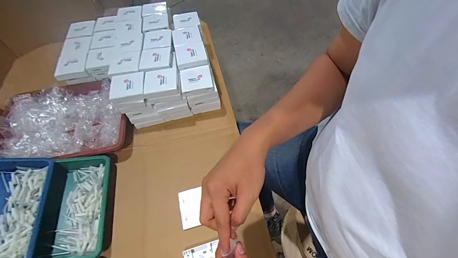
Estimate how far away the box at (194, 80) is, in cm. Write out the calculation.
Edges: (180, 84), (213, 77)
Actual span ≈ 9.1 cm
Span in pixels = √((213 - 180)² + (84 - 77)²) = 34 px
Focal length ≈ 220 px
Depth = focal length × actual span / span in pixels = 220 × 9.1 / 34 = 58.9 cm
